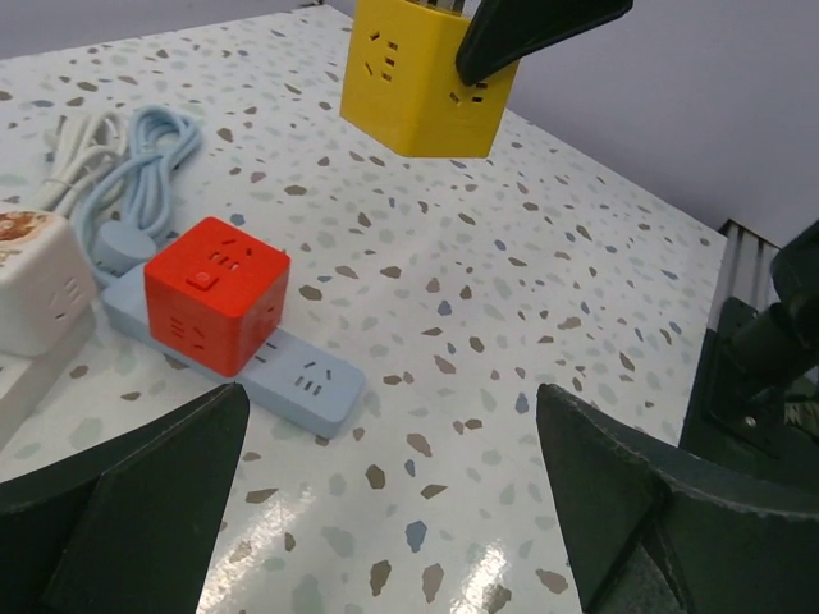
> If this photo were rotated a quarter turn clockwise, would the red cube plug at column 218, row 282 end up above or below the yellow plug cube at column 405, row 96? Answer in JSON.
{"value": "above"}
> Suppose the yellow plug cube at column 405, row 96 and the red cube plug at column 218, row 282 swapped spots. In the image, which side of the red cube plug at column 218, row 282 would the yellow plug cube at column 405, row 96 then be on: right or left? Answer in JSON.
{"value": "left"}
> In 'from the camera, the adapter at column 46, row 282 is on the ___ of the light blue power strip at column 291, row 377', which option is correct, right or left? Answer in JSON.
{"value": "left"}
> If the arm must stay on the far side of the adapter at column 46, row 282 from the light blue power strip at column 291, row 377, which side of the adapter at column 46, row 282 should it be on, left or right? Answer in JSON.
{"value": "left"}
> Compared with the yellow plug cube at column 405, row 96, does the adapter at column 46, row 282 have more room between it and the photo's top edge? Answer in JSON.
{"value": "yes"}
> Suppose someone insists the yellow plug cube at column 405, row 96 is not closer to the camera than the light blue power strip at column 291, row 377. Are they right or wrong? Answer in JSON.
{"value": "wrong"}
